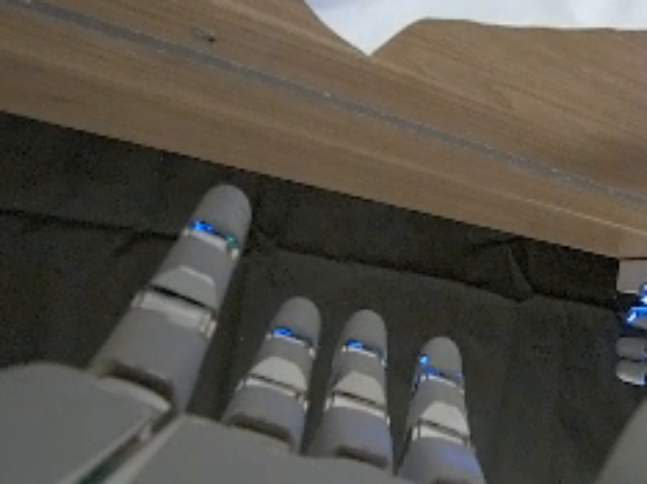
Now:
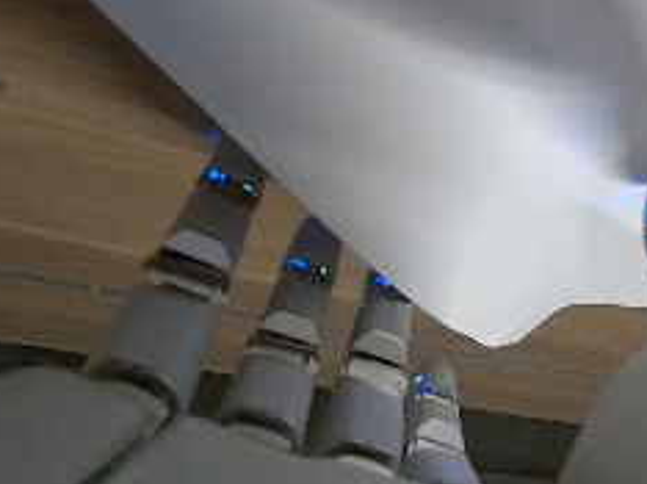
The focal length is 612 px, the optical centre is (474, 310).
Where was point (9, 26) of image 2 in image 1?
out of view
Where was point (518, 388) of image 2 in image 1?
[384, 157]
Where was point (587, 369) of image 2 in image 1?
[450, 127]
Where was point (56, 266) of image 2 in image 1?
out of view
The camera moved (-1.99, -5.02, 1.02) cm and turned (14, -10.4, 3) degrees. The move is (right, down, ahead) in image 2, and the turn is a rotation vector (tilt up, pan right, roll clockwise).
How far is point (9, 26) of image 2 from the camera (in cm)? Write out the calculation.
Match in image 1: out of view, so can't triangulate
Depth ≈ 13.8 cm
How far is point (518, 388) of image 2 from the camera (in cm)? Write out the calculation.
Match in image 1: (384, 157)
Lens distortion: small, but non-square pixels can throw off triangulation
Depth ≈ 51.7 cm
